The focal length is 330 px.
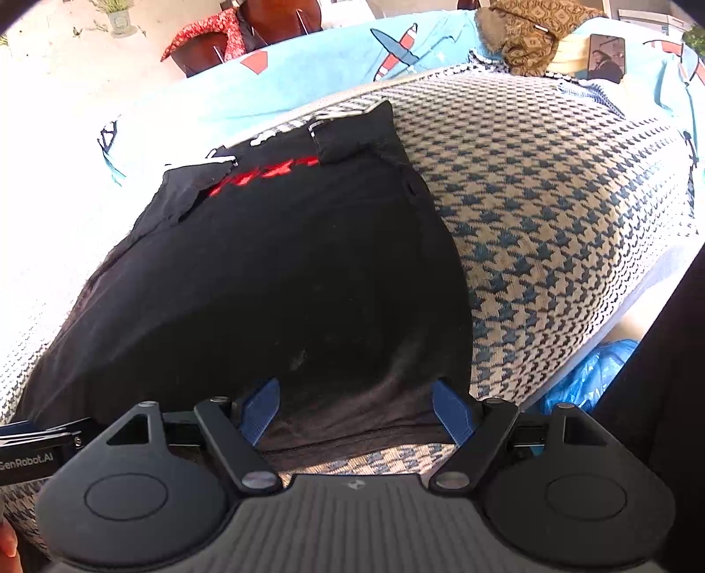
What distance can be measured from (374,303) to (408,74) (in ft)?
2.175

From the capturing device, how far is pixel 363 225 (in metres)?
0.227

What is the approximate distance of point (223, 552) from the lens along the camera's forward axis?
0.037 meters

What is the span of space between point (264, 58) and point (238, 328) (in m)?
0.595

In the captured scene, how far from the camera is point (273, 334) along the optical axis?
0.187 meters

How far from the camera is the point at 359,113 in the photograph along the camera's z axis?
42.2cm

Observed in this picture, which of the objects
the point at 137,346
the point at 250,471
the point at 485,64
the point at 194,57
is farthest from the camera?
the point at 194,57

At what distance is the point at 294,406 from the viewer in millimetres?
174

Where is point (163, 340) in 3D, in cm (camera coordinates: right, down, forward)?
(-13.3, 2.3, 19.9)

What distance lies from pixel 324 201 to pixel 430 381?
17.2cm

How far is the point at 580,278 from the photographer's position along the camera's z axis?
0.225 meters

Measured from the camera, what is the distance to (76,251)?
1.417ft

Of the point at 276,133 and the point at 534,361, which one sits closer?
the point at 534,361

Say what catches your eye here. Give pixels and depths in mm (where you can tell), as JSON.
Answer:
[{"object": "houndstooth blanket", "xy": [551, 220], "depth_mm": 213}, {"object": "brown patterned cloth", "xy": [528, 39]}, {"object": "blue plastic bag", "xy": [581, 379], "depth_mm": 383}, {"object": "black T-shirt", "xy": [264, 286], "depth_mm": 211}, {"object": "phone", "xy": [606, 57]}, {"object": "light blue airplane-print sheet", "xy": [309, 65], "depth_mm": 527}]

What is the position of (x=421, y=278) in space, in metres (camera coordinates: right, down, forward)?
(0.039, -0.016, 0.190)

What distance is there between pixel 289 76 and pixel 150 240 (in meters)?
0.437

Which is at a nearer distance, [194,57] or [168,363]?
[168,363]

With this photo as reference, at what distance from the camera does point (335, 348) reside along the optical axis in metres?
0.180
